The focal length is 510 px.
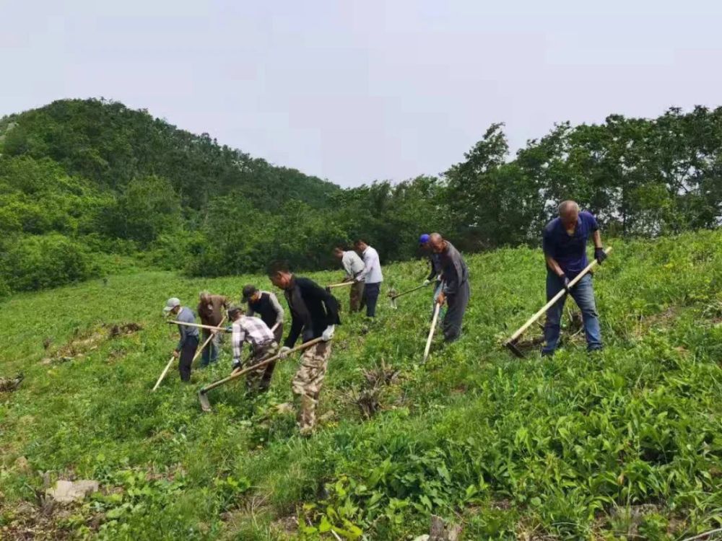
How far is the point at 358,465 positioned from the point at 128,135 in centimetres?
8462

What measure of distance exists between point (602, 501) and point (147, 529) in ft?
10.9

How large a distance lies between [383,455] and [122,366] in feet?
27.0

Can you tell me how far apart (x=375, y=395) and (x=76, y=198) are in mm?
62245

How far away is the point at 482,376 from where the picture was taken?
550 centimetres

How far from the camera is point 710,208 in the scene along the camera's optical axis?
3109 centimetres

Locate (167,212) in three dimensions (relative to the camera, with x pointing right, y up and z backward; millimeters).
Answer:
(-23096, 6951, -61375)

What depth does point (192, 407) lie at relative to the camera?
6895mm

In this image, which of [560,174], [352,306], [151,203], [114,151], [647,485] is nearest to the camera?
[647,485]

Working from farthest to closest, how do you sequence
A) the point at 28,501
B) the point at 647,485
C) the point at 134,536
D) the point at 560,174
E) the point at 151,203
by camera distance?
the point at 151,203 → the point at 560,174 → the point at 28,501 → the point at 134,536 → the point at 647,485

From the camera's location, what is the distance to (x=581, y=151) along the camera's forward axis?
112ft

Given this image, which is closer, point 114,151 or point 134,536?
point 134,536

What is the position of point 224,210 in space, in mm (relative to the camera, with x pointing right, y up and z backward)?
(-15046, 6630, -56438)

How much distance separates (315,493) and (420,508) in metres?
0.92

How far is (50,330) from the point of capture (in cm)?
1889

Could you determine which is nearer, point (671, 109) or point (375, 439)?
point (375, 439)

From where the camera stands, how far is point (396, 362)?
23.1ft

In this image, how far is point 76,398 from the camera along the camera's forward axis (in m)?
8.64

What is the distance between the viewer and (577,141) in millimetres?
35719

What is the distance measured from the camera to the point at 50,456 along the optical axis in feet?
20.0

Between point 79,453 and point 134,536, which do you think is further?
point 79,453

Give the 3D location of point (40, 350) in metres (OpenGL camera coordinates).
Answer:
(-9.40, -2.34, -15.04)

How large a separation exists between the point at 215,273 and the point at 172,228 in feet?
66.4
